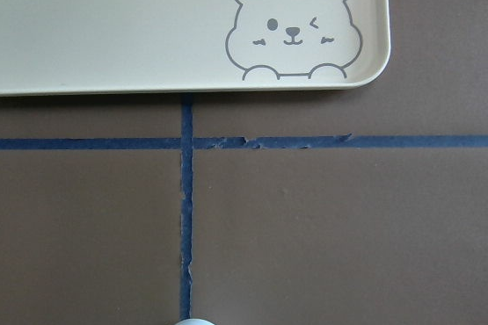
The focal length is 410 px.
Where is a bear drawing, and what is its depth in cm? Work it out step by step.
Pixel: (295, 29)
Edges: (233, 28), (356, 28)
Size in the image = 356 - 233 = 123 px
Actual size ≈ 10.2 cm
Distance from the camera = focal length · actual size / size in the image = 410 · 10.2 / 123 = 34.0 cm
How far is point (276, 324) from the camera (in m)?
0.323
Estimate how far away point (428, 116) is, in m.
0.330
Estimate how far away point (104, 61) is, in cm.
35.0
